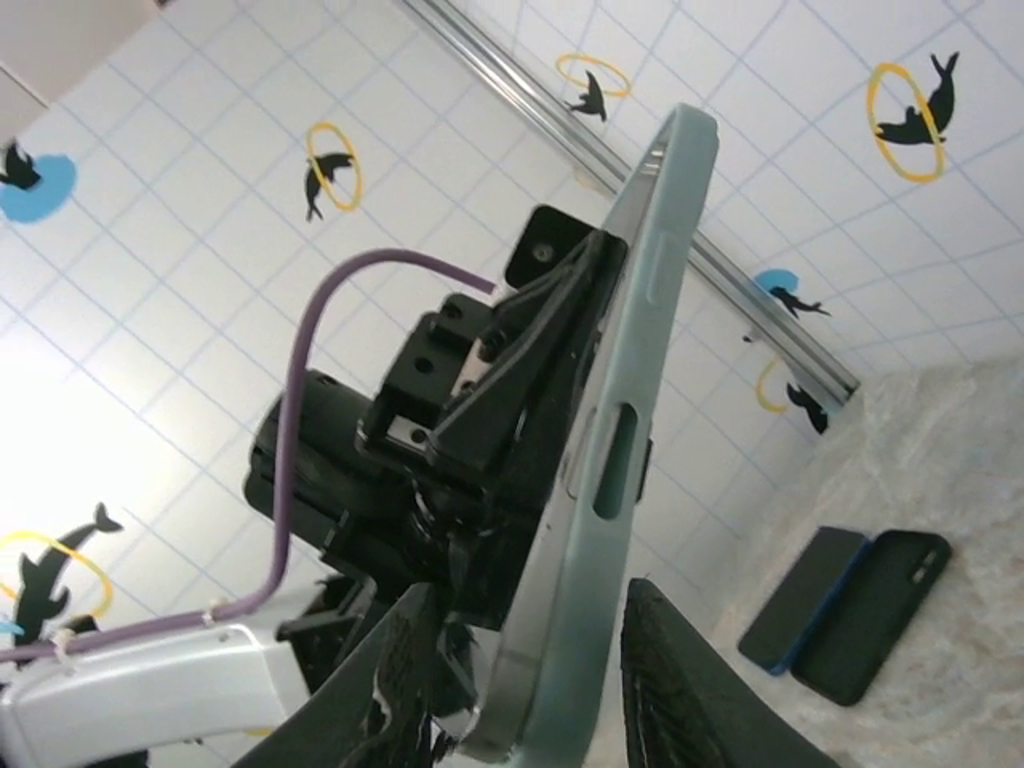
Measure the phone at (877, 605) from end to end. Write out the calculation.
Real size ≈ 15.0 cm
Edges: (818, 694), (926, 533)
Size in pixels = √((926 − 818)² + (694 − 533)²) = 194 px
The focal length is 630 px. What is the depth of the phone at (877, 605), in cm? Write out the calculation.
Distance from the camera = focal length × real size / size in pixels = 630 × 15.0 / 194 = 48.7 cm
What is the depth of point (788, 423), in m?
0.824
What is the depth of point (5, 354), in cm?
69.8
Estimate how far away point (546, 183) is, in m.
0.803
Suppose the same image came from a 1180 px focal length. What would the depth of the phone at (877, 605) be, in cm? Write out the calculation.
Distance from the camera = focal length × real size / size in pixels = 1180 × 15.0 / 194 = 91.2 cm
